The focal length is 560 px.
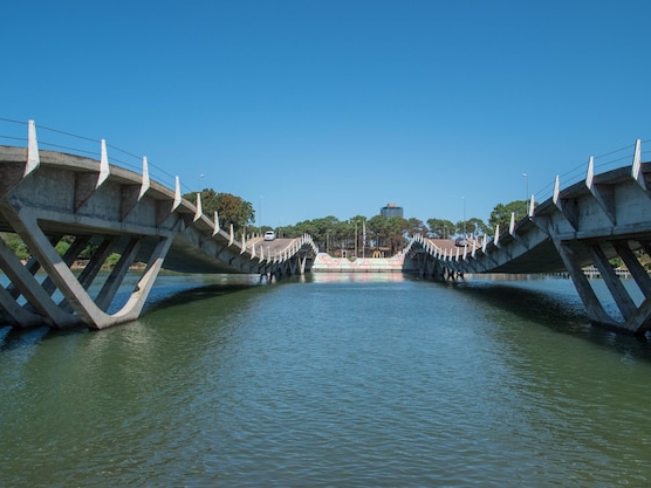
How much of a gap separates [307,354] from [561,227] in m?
17.1

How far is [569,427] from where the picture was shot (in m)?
12.4

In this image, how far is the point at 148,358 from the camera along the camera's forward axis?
20.1 meters

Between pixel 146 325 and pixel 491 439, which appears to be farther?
pixel 146 325

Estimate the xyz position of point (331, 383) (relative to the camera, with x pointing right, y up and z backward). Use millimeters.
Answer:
(191, -4081, -16483)

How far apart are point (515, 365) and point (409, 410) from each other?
23.6ft

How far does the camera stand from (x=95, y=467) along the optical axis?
1017cm

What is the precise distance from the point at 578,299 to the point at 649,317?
1071 inches

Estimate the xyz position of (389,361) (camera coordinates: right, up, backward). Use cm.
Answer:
(226, -414, -1987)

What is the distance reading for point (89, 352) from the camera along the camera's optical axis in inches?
823

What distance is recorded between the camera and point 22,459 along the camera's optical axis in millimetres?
10576

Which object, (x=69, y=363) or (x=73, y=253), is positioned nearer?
(x=69, y=363)

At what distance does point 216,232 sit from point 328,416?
29.9m

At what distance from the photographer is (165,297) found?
1872 inches

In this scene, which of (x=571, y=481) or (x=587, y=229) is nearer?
(x=571, y=481)

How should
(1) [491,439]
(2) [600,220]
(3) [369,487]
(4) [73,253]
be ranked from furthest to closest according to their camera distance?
(4) [73,253], (2) [600,220], (1) [491,439], (3) [369,487]

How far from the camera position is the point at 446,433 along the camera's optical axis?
39.3ft

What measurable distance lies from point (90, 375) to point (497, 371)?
508 inches

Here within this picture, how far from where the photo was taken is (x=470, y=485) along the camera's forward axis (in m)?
9.33

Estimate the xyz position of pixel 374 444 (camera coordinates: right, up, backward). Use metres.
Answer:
(0.97, -4.01, -11.26)

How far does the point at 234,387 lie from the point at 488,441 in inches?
293

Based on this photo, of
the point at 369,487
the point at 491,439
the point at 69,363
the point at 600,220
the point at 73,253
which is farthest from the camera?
the point at 73,253

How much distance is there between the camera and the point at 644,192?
21290 mm
